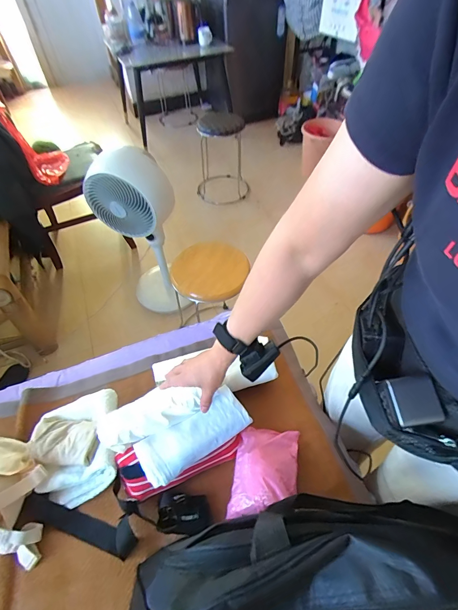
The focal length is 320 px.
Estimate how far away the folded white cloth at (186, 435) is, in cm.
62.7
